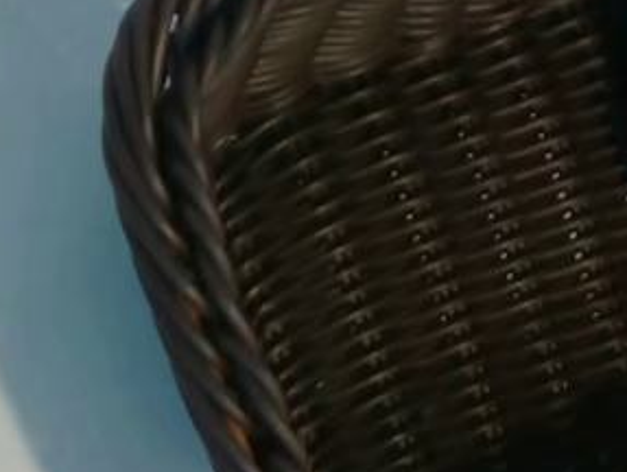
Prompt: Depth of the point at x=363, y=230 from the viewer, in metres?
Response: 0.323 meters.

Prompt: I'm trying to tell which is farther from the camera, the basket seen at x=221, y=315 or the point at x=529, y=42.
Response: The point at x=529, y=42.

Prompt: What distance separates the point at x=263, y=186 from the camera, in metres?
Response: 0.309 meters.

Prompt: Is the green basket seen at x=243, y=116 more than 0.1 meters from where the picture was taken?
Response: Green basket not found.

